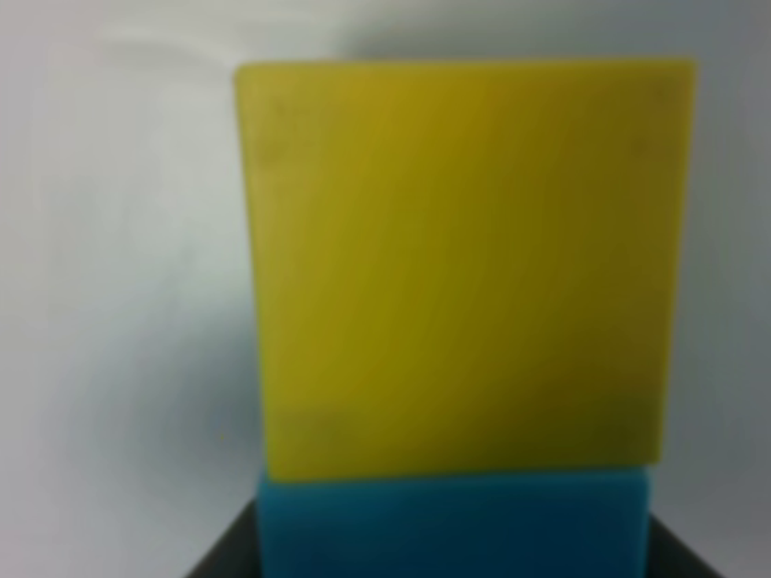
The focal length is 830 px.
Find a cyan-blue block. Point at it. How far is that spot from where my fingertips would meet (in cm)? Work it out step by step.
Where the fingertips would meet: at (419, 538), depth ~ 12.0 cm
Cyan-blue block: at (454, 563), depth ~ 9.8 cm
Forward = object depth - fingertip depth = 9.8 - 12.0 = -2.2 cm
Right of the fingertips ~ 0.4 cm
Down from the fingertips ~ -0.3 cm
Straight-line distance = sqrt(forward**2 + right**2 + down**2) = sqrt((-2.2)**2 + 0.4**2 + (-0.3)**2) = 2.3 cm
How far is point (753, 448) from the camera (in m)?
0.149
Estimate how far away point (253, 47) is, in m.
0.133
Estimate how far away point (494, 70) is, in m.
0.085
